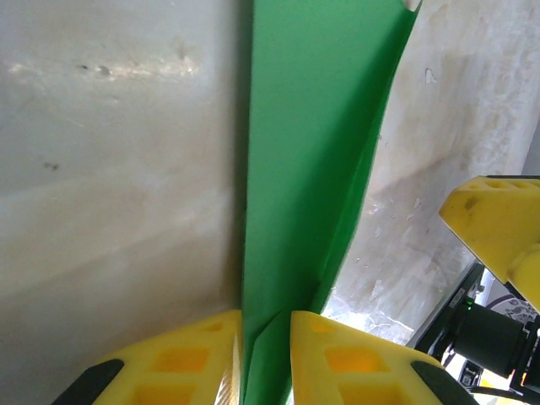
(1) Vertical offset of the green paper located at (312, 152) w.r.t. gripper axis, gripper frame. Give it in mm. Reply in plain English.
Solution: The gripper's vertical error to the green paper located at (312, 152), expressed in its own frame, is 41 millimetres up.
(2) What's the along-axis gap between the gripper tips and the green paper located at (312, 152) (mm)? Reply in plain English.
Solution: Depth-wise, along the approach, the green paper located at (312, 152) lies in front of the fingers by 32 millimetres.
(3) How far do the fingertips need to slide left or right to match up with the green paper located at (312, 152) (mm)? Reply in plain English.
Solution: The arm's lateral step to align the jaws with the green paper located at (312, 152) is 14 millimetres right.
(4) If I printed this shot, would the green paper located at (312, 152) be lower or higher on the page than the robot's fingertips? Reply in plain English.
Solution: The green paper located at (312, 152) is higher in the shot.
